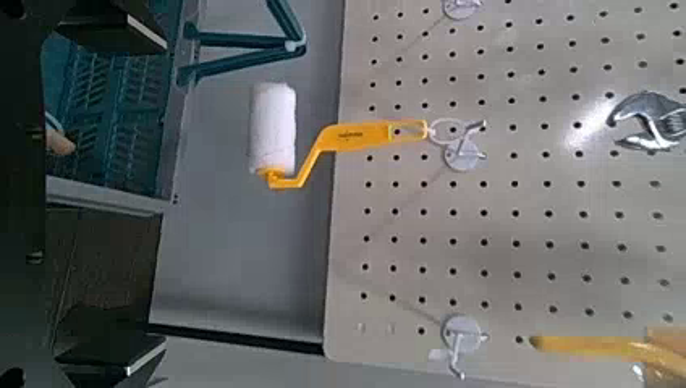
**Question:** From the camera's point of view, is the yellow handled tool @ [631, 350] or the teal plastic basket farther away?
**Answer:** teal plastic basket

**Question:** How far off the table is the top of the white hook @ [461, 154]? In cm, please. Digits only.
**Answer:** 8.9

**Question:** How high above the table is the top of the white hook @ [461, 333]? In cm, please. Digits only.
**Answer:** 4.8

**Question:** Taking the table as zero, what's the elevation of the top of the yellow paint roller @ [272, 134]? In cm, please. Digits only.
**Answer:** 14.5

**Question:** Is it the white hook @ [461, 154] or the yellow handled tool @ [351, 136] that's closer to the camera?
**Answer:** yellow handled tool

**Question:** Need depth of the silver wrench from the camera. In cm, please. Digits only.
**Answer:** 23.8

